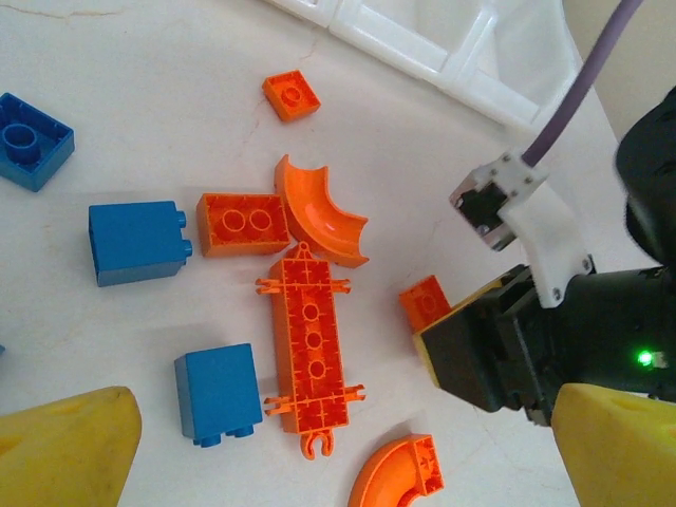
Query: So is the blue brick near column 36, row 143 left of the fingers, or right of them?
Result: Left
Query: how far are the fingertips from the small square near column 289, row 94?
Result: 260 millimetres
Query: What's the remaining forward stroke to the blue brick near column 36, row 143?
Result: 129 millimetres
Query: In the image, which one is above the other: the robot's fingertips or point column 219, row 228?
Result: Point column 219, row 228
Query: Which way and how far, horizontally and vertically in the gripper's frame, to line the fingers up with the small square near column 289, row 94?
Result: 39 millimetres to the left, 45 millimetres up
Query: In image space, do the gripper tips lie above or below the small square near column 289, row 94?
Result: Below
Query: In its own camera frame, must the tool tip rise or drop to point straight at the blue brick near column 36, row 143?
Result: Up
